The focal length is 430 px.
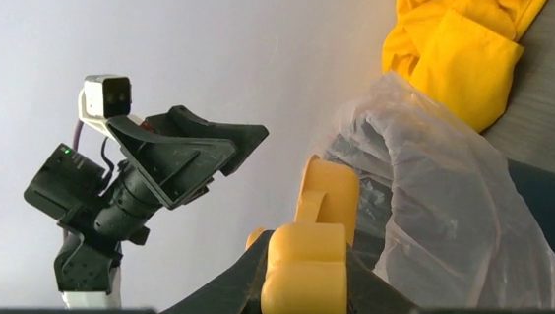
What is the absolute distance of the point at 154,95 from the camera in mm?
792

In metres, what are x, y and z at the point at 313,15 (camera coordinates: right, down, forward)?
(0.067, -0.254, 0.780)

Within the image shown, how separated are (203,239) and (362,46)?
1.657ft

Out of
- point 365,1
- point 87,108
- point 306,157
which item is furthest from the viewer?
point 306,157

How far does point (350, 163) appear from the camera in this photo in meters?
0.418

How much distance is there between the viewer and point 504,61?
0.548 meters

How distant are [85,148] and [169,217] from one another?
0.668 ft

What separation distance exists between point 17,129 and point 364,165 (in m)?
0.658

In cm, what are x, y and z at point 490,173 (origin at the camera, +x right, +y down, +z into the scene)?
(15.4, 1.2, 29.5)

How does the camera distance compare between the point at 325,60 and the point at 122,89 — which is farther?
the point at 325,60

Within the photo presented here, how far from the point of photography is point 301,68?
80.9cm

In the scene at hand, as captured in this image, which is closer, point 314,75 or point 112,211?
point 112,211

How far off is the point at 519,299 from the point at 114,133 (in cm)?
36.7

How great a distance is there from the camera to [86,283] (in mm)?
492

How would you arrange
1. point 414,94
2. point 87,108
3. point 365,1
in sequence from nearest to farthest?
point 414,94, point 87,108, point 365,1

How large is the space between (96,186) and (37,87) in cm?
39.3

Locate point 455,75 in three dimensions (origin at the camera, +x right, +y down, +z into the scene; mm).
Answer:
(253, -116, 594)

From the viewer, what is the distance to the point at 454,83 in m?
0.596

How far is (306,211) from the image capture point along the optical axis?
197 millimetres

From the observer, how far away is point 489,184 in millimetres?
291

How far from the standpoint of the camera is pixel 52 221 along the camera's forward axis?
84.6 centimetres

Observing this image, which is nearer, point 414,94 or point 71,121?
point 414,94

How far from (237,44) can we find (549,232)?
0.602m
